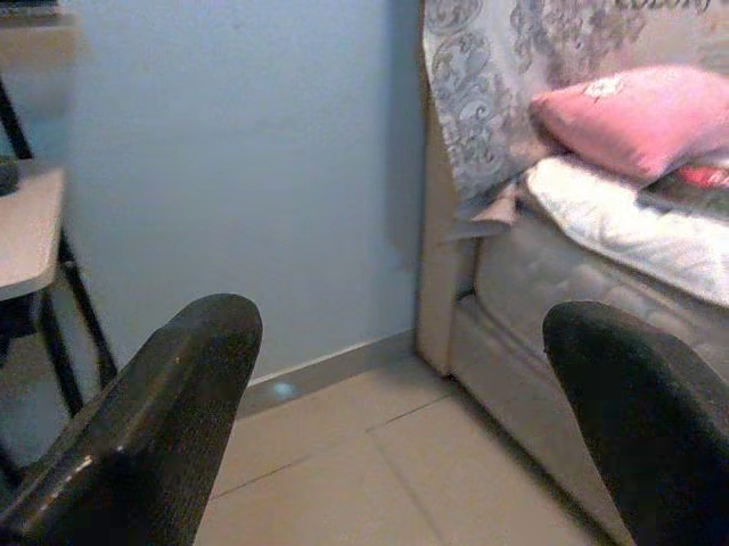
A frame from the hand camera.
Question: Which is closest to the camera between the spot at [587, 393] and the spot at [628, 149]?
Answer: spot at [587, 393]

Question: Tell me the distance between the spot at [677, 94] and the spot at [392, 274]. Answer in cm.
Answer: 63.0

Question: Does the spot at [703, 105] lie beyond 100 centimetres of the camera?
Answer: no

